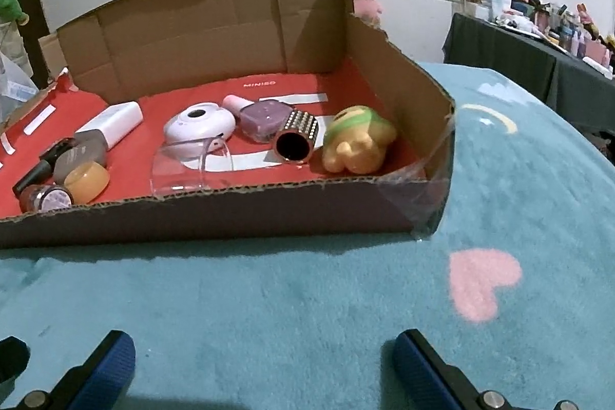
Estimate the real-world distance between the box at (274, 17) and the studded gold cylinder at (294, 142). Round it. Say it as you would aloud.
Answer:
nineteen centimetres
Set the gripper width for the studded gold cylinder: how wide is it? Round it. Say it as you would aloud.
Answer:
two centimetres
Which of these is closer to the viewer: the box at (274, 17) or the studded gold cylinder?
Answer:
the studded gold cylinder
